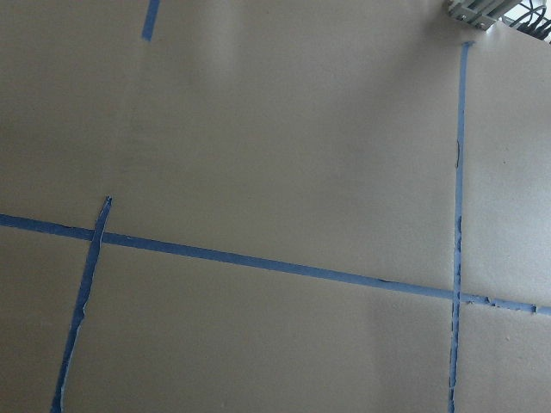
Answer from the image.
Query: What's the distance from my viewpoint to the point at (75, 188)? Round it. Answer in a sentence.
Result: It's roughly 14 in from the lens.
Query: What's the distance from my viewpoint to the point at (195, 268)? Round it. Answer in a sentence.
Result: It's roughly 15 in from the lens.
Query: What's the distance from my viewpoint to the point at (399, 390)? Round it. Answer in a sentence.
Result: It's roughly 17 in from the lens.
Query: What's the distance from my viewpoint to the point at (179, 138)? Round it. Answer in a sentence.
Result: It's roughly 16 in from the lens.
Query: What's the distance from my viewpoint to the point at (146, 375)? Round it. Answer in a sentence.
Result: It's roughly 14 in from the lens.
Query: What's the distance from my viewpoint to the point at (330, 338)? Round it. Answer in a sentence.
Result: It's roughly 16 in from the lens.
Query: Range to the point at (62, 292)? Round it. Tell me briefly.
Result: Approximately 14 in.
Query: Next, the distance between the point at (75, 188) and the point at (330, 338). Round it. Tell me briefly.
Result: Roughly 11 in in a straight line.
